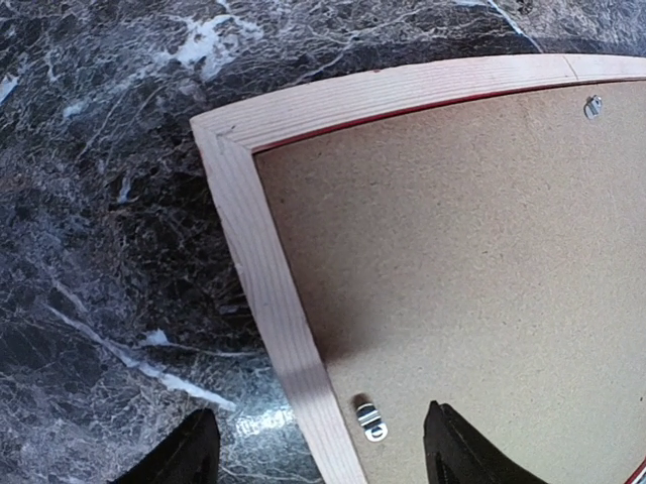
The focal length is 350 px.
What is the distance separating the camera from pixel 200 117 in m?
0.095

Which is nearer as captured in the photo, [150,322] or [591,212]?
[150,322]

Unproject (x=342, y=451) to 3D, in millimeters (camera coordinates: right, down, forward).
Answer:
(11, 78, 114)

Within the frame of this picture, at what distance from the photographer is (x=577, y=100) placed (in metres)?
0.135

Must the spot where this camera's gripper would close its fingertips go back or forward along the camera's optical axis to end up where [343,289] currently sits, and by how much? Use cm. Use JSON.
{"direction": "forward", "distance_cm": 2.5}

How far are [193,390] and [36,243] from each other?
8.5 cm

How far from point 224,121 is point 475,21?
13.3 cm

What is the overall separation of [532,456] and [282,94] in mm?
227

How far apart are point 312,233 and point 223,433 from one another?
0.090 m

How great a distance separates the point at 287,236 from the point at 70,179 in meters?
0.085

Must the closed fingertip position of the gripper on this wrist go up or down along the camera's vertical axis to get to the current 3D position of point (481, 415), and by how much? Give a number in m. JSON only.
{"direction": "down", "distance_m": 0.028}

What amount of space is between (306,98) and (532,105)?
0.108m

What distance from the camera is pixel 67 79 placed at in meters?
0.101

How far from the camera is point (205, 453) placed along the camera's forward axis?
80mm

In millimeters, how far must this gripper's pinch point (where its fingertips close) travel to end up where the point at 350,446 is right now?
33

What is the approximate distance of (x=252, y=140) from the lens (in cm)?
9.9

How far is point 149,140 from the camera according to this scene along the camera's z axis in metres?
0.111

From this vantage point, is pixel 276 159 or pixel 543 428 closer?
pixel 276 159

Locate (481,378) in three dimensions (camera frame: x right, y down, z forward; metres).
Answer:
(0.075, 0.061, 0.135)

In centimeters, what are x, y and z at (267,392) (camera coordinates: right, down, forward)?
(-1.8, 5.9, 12.7)

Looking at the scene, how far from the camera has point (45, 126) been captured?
0.331 ft

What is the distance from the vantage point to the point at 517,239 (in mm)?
131

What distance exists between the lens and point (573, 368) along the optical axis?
5.86 inches

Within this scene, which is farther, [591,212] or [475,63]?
[591,212]

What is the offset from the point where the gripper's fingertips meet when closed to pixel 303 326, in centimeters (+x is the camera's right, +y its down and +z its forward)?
(-0.6, -2.8, 1.5)
